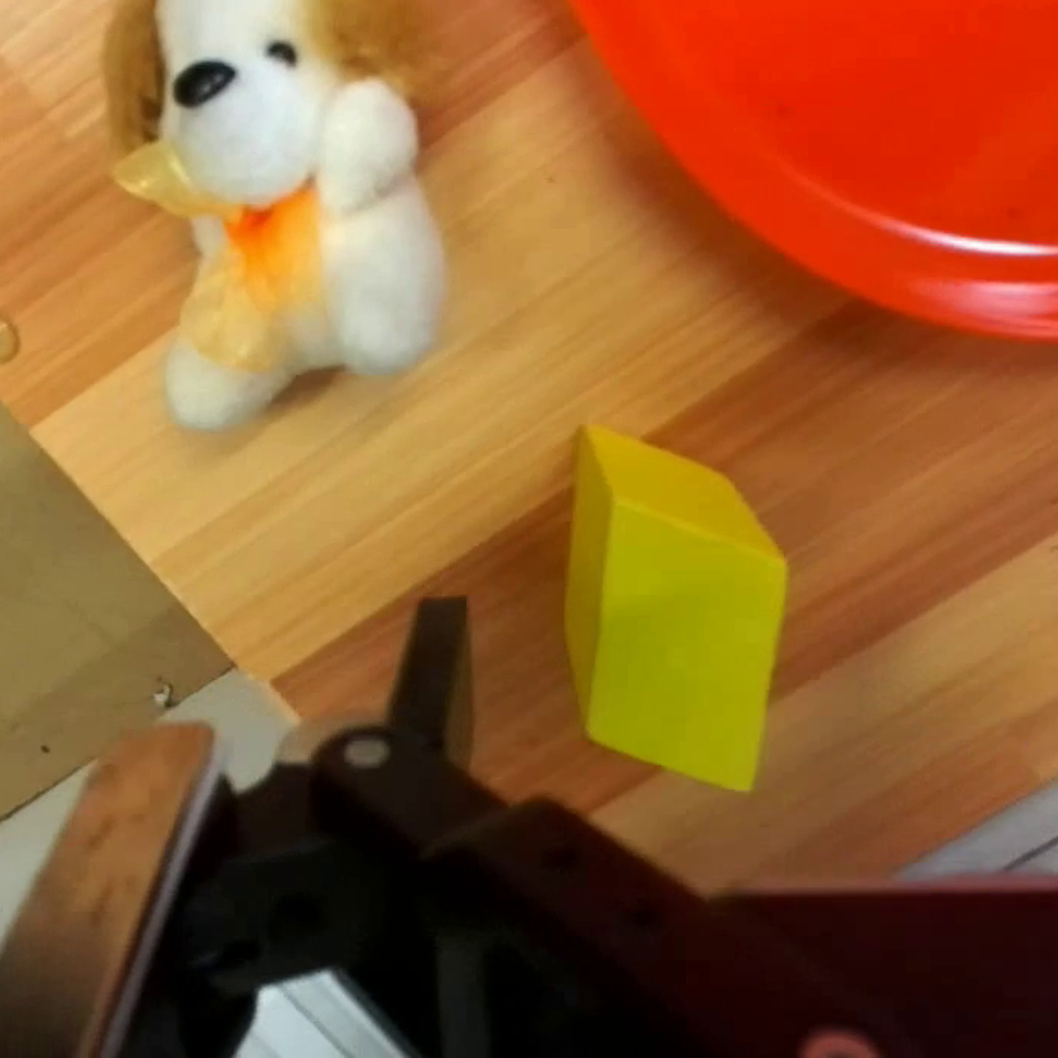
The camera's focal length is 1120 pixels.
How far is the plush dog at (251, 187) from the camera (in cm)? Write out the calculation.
Actual span: about 3.4 cm
Endpoints: (145, 197), (413, 174)
Span in pixels = sqrt((413 - 145)^2 + (197 - 174)^2) = 269 px
Distance from the camera = focal length * actual span / span in pixels = 1120 * 3.4 / 269 = 14.2 cm
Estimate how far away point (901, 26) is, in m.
0.17
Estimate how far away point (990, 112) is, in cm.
17.3
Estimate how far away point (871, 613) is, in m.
0.21
